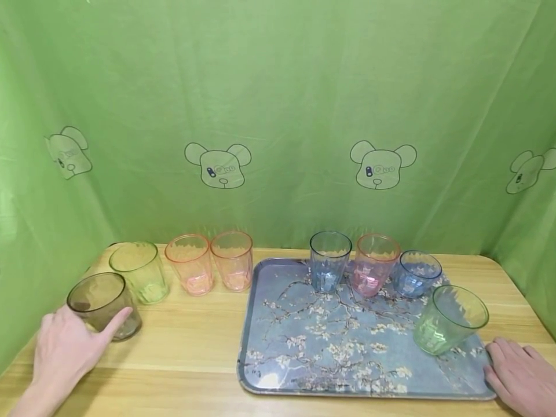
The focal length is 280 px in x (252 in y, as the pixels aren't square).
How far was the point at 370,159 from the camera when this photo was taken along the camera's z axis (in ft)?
1.72

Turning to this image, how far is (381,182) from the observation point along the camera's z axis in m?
0.55

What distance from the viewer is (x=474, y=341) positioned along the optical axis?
0.52 m

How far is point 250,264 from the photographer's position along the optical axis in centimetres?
59.4

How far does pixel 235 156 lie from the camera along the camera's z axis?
0.54 meters

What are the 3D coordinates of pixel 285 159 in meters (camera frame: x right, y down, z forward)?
(0.014, -0.107, 0.545)

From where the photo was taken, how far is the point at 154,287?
22.69 inches

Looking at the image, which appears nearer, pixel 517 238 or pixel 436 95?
pixel 436 95

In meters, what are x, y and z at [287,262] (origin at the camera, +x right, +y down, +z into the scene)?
(0.024, 0.146, 0.686)

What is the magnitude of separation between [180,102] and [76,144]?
253 millimetres

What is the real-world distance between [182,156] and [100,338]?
0.36 m

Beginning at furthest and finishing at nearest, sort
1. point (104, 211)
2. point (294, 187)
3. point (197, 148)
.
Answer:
point (104, 211) → point (294, 187) → point (197, 148)

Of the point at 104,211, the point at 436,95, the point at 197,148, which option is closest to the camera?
the point at 436,95

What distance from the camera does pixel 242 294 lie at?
1.996ft

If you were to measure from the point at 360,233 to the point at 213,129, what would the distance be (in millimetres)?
422

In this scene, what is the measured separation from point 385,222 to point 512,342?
32.5 centimetres

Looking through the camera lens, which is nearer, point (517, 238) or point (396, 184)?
point (396, 184)

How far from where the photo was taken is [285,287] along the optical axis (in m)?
0.63

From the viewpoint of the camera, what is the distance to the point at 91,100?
1.597 feet

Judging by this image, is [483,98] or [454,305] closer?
[483,98]

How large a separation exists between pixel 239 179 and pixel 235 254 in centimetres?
18.0

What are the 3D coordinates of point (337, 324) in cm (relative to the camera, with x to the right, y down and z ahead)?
(11.8, 25.5, 54.9)

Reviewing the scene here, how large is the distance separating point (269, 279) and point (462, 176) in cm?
47.5
